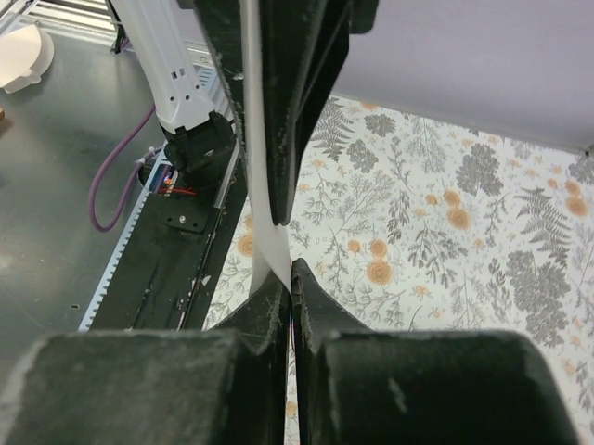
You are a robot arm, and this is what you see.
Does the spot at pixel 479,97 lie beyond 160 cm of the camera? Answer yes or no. no
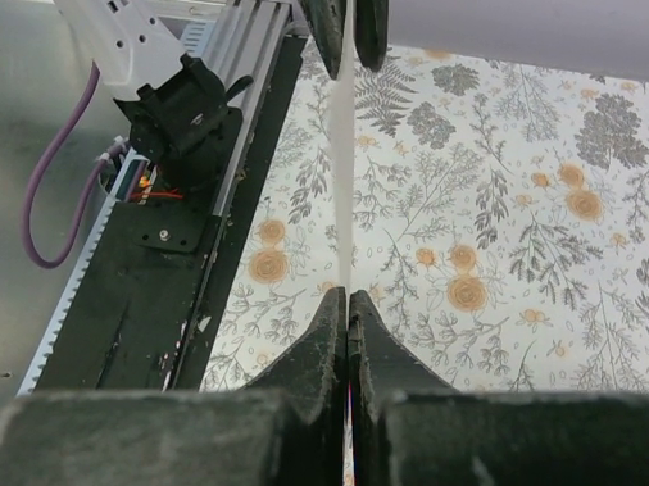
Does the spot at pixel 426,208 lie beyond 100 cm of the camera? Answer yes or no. no
